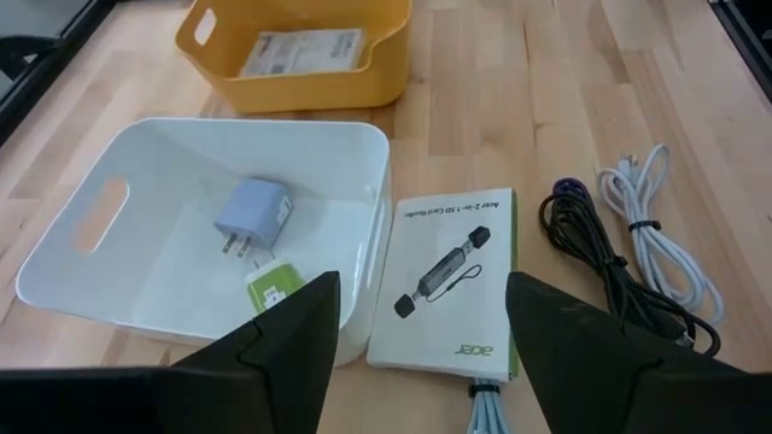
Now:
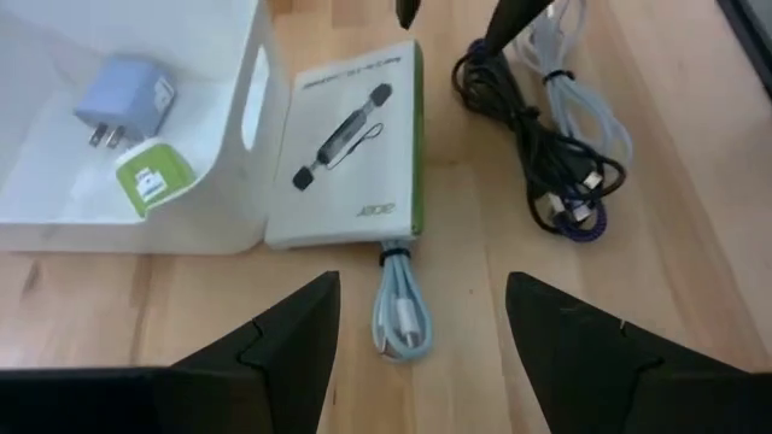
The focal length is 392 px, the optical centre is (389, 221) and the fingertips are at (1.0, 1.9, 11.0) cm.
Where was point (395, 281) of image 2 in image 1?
[486, 417]
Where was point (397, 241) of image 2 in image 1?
[490, 380]
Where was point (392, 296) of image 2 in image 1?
[483, 430]
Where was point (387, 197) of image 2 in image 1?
[485, 339]
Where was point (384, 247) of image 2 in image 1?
[476, 382]
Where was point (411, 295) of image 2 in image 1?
[500, 431]
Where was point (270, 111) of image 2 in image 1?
[381, 239]
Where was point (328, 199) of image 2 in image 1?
[428, 331]
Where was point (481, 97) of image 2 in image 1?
[568, 238]
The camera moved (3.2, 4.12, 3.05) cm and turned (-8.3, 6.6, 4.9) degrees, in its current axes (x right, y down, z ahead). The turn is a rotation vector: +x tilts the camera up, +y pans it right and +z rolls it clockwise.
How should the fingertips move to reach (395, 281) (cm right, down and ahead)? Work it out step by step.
Same point in image 1: (486, 417)
Lens distortion: small
With the camera's turn undone = (486, 417) rotated by (8.3, -6.6, -4.9) degrees = (448, 341)
Disparity in y = 341 - 281 = 60 px
Pixels from centre = 341 - 221 = 120 px
Depth = (focal length × move down - pixels from centre × move ahead) / disparity = (392 × 4.12 - 120 × 3.05) / 60 = (1615.04 - 366) / 60 = 1249.04 / 60 = 20.8 cm
Right of the camera = (x - centre x) × depth / focal length = (395 - 389) × 20.8 / 392 = 0.3 cm
Down from the camera = (y - centre y) × depth / focal length = (281 - 221) × 20.8 / 392 = 3.2 cm
Offset = (right, down, depth) - fingertips = (0.3, 3.2, 20.8) - (1.0, 1.9, 11.0) = (-0.7, 1.3, 9.8) cm
Between the fingers? no
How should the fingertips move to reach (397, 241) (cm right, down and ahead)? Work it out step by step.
Same point in image 1: (490, 380)
Lens distortion: small
With the camera's turn undone = (490, 380) rotated by (8.3, -6.6, -4.9) degrees = (450, 308)
Disparity in y = 308 - 241 = 67 px
Pixels from centre = 308 - 221 = 87 px
Depth = (focal length × move down - pixels from centre × move ahead) / disparity = (392 × 4.12 - 87 × 3.05) / 67 = (1615.04 - 265.35) / 67 = 1349.69 / 67 = 20.1 cm
Right of the camera = (x - centre x) × depth / focal length = (397 - 389) × 20.1 / 392 = 0.4 cm
Down from the camera = (y - centre y) × depth / focal length = (241 - 221) × 20.1 / 392 = 1.0 cm
Offset = (right, down, depth) - fingertips = (0.4, 1.0, 20.1) - (1.0, 1.9, 11.0) = (-0.6, -0.9, 9.1) cm
Between the fingers? no
